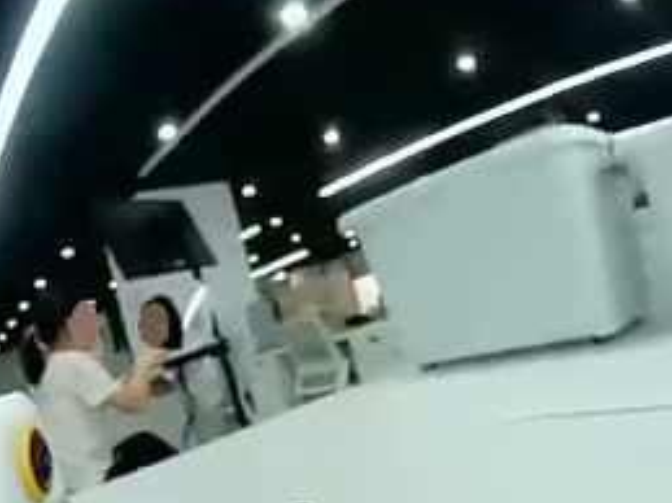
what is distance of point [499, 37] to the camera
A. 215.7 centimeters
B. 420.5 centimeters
B
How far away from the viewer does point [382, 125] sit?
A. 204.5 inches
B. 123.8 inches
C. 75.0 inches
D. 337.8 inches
A
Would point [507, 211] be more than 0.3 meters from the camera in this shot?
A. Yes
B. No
A
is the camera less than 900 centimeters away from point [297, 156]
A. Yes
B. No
A
